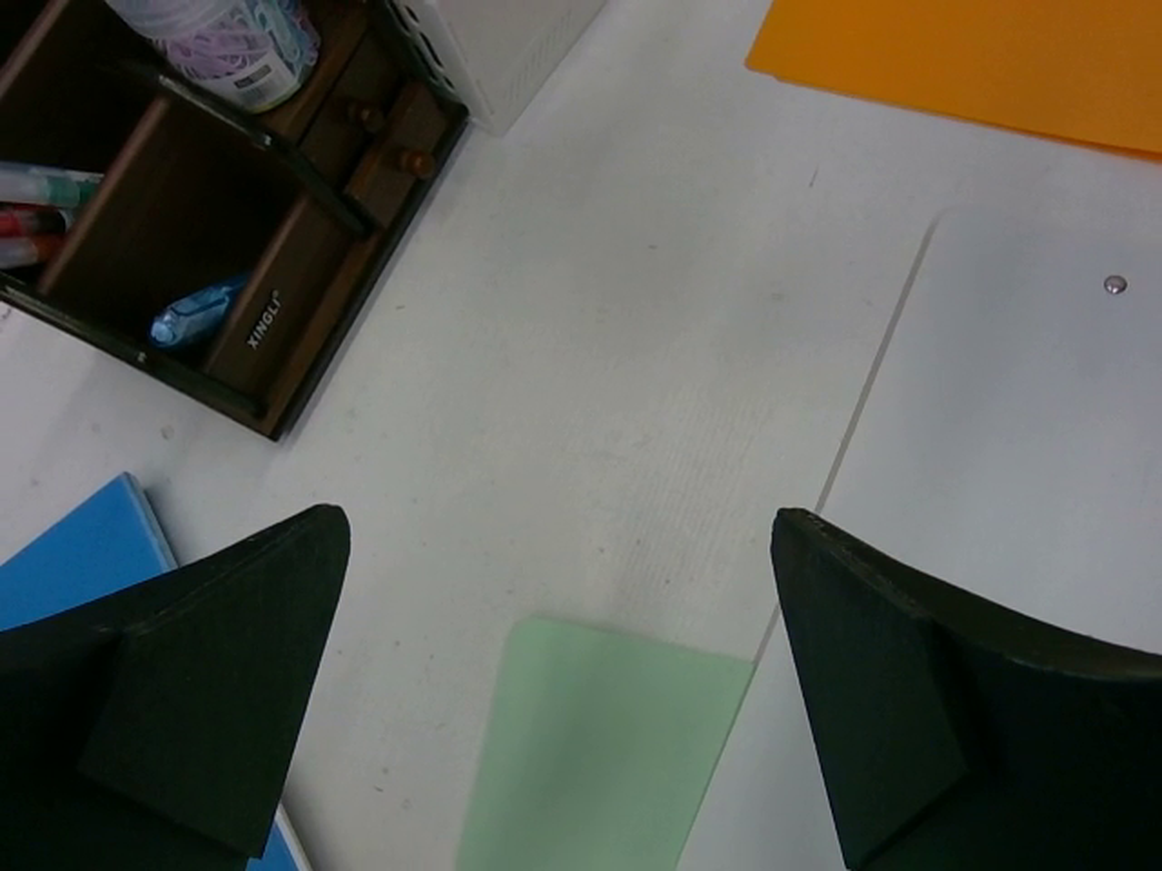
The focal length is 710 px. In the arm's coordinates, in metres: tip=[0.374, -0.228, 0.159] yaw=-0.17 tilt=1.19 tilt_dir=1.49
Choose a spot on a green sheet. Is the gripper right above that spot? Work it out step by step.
Green sheet: pixel (610, 724)
Where the gripper would land: (655, 592)
Error right in the picture ~ -0.019 m
Error up in the picture ~ -0.052 m
Picture right, in the arm's axes = (cos(yaw), sin(yaw)) = (cos(-0.17), sin(-0.17)) = (0.986, -0.169)
Picture up, in the arm's axes = (-sin(yaw), cos(yaw)) = (0.169, 0.986)
Move = error right * picture right + error up * picture up = -0.019 * (0.986, -0.169) + (-0.052) * (0.169, 0.986) = (-0.028, -0.048) m
Target = tip + move = (0.374, -0.228) + (-0.028, -0.048) = (0.346, -0.276) m
Length of the move = sqrt((-0.028)**2 + (-0.048)**2) = 0.056 m
Lined up (within 0.02 m)? 0.056 >= 0.02, so no
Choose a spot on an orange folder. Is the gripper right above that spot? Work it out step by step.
Orange folder: pixel (1050, 68)
Where the gripper would land: (655, 592)
Error right in the picture ~ 0.188 m
Error up in the picture ~ 0.229 m
Picture right, in the arm's axes = (cos(yaw), sin(yaw)) = (cos(-0.17), sin(-0.17)) = (0.986, -0.169)
Picture up, in the arm's axes = (-sin(yaw), cos(yaw)) = (0.169, 0.986)
Move = error right * picture right + error up * picture up = 0.188 * (0.986, -0.169) + 0.229 * (0.169, 0.986) = (0.224, 0.194) m
Target = tip + move = (0.374, -0.228) + (0.224, 0.194) = (0.598, -0.034) m
Length of the move = sqrt(0.224**2 + 0.194**2) = 0.296 m
Lined up (within 0.02 m)? 0.296 >= 0.02, so no
